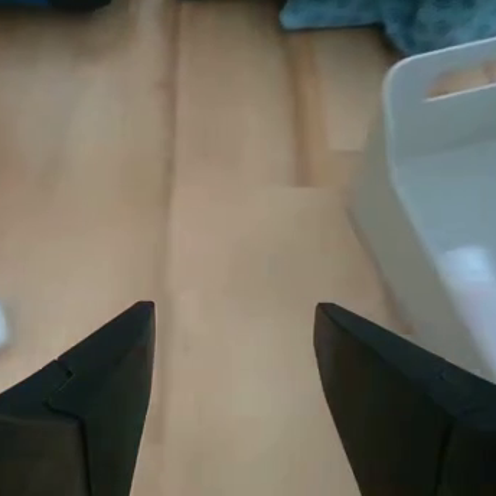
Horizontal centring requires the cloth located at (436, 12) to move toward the left.
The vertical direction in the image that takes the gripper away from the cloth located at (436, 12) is down.
